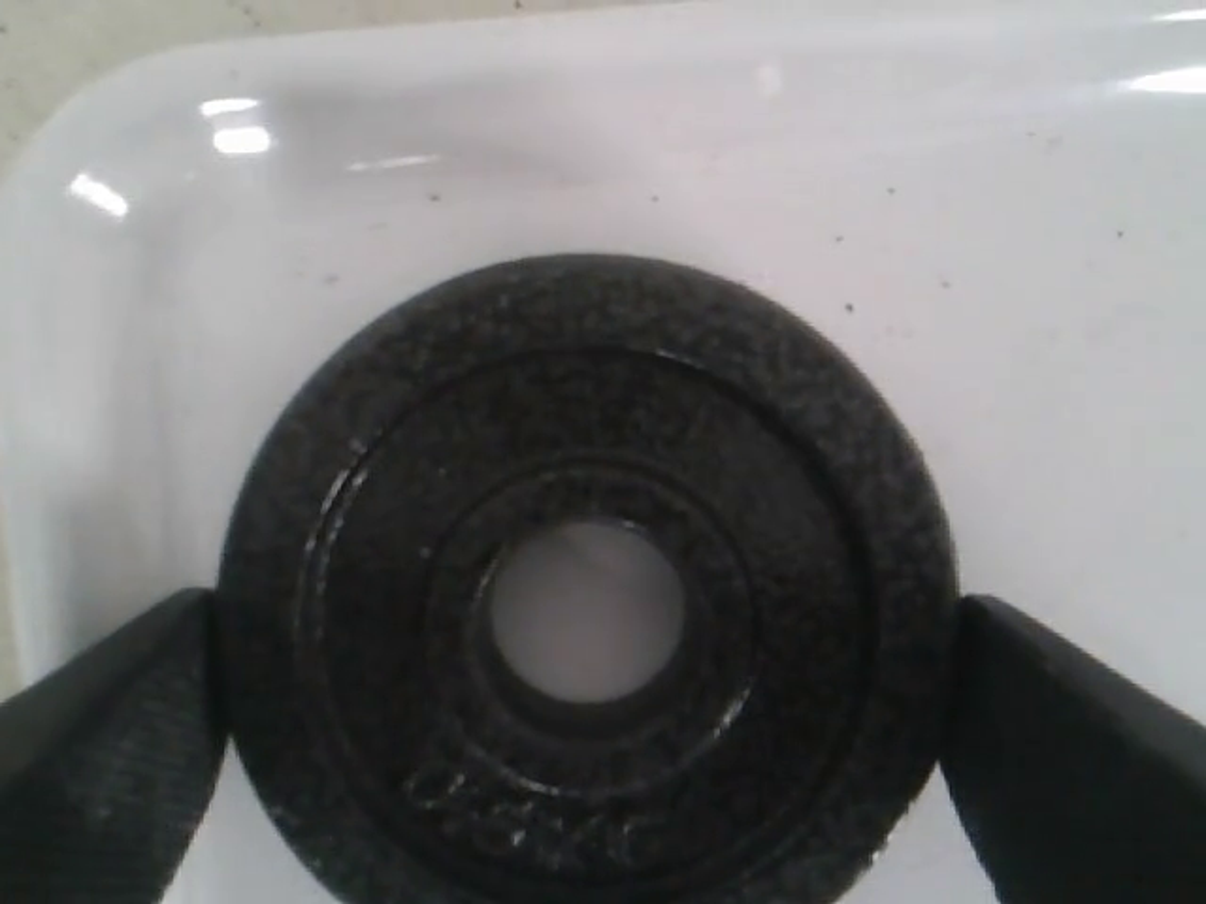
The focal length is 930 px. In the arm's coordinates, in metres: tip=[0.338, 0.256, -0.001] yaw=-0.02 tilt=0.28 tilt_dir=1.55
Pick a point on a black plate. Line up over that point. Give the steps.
Black plate: at (752, 473)
Spot straight below the gripper: (595, 658)
Offset right in the image ≈ 0.017 m
Offset up in the image ≈ 0.026 m
Image right, in the arm's axes = (cos(yaw), sin(yaw)) = (cos(-0.02), sin(-0.02)) = (1.000, -0.020)
Image up, in the arm's axes = (-sin(yaw), cos(yaw)) = (0.020, 1.000)
Move = offset right × image right + offset up × image up = 0.017 × (1.000, -0.020) + 0.026 × (0.020, 1.000) = (0.018, 0.026) m
Target = tip + move = (0.338, 0.256) + (0.018, 0.026) = (0.356, 0.282) m
Length of the move = √(0.018² + 0.026²) = 0.032 m
Lined up before moving (within 0.02 m)? 0.032 ≥ 0.02, so no
